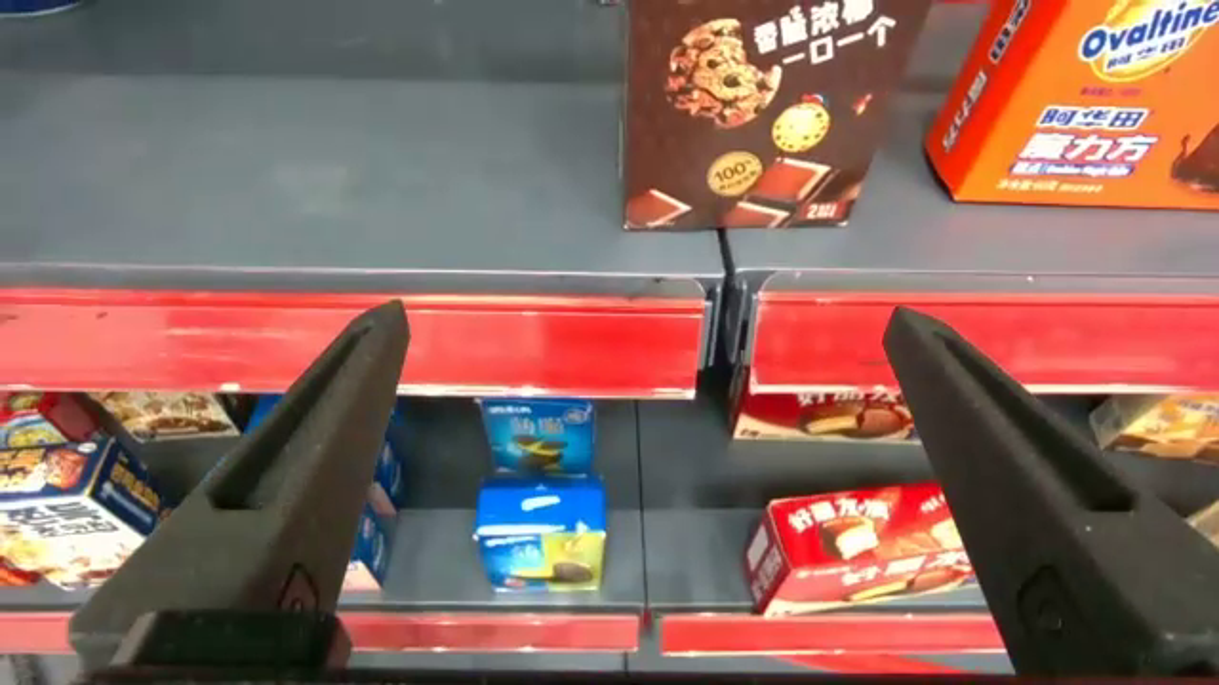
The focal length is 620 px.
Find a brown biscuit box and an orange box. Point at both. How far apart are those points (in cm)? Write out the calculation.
Brown biscuit box: at (774, 105), depth ≈ 19.3 cm
Orange box: at (1086, 96), depth ≈ 20.2 cm
Difference in the image plane ≈ 10.7 cm
Depth difference = 20.2 - 19.3 = 0.9 cm
Distance = √(difference in the image plane² + depth difference²) = √(10.7² + 0.9²) = 10.7 cm
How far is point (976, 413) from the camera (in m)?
0.093
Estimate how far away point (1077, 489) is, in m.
0.081
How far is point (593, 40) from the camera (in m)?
0.327
